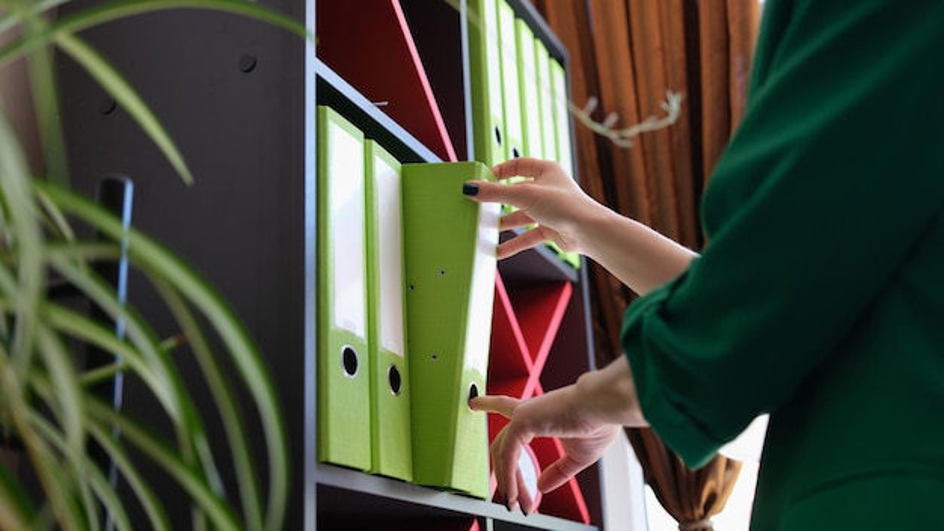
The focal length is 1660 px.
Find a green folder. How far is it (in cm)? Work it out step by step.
Location: (341, 296)
Endpoints: (335, 112), (344, 465)
Size in pixels = sqrt((344 - 335)^2 + (465 - 112)^2) = 353 px
Real size: about 31.5 cm
Depth = focal length * real size / size in pixels = 1660 * 31.5 / 353 = 148.1 cm
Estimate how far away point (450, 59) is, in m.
1.947
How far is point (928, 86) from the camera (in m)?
1.094
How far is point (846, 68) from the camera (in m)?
1.098
